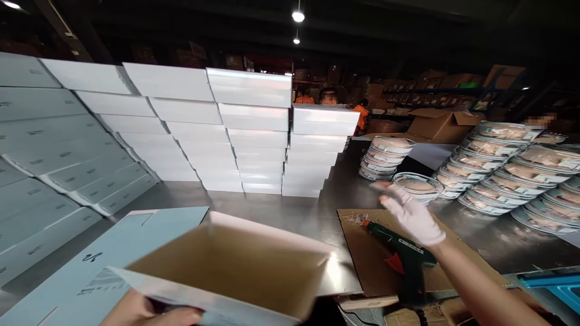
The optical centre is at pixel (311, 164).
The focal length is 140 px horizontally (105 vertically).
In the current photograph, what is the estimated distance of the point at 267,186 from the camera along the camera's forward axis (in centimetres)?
52.5

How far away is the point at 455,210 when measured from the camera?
2.009ft

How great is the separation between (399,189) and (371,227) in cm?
21.9

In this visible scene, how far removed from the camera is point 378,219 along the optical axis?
45.2 cm

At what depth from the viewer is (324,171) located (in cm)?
43.4

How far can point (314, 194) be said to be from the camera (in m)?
0.531

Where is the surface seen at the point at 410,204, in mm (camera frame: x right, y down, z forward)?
(170, 91, 248)

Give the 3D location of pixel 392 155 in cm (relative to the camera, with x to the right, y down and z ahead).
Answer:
(34.6, -5.0, 61.2)

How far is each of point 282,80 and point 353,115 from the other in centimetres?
15.9

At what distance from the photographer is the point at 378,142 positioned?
60.4 centimetres

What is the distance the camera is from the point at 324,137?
0.336 metres

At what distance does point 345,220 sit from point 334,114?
0.398m

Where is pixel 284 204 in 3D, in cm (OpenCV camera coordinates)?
(-10.5, 20.6, 55.6)

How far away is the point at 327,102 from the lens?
1.291 meters

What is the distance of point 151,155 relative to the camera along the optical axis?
0.487 metres
